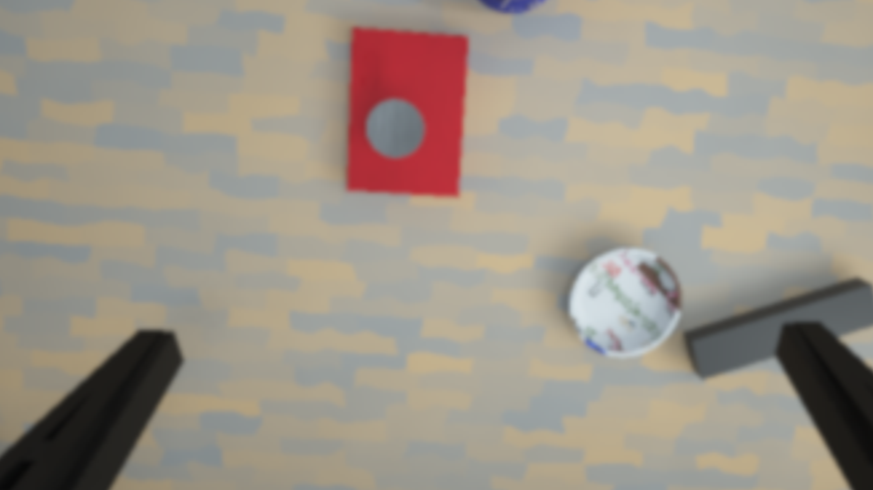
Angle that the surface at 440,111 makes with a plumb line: 90 deg
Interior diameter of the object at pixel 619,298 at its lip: 0.07 m
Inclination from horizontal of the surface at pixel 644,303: 2 deg
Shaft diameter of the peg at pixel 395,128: 0.04 m
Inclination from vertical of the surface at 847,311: 90 deg
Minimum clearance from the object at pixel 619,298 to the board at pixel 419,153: 0.10 m
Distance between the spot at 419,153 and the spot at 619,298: 0.18 m
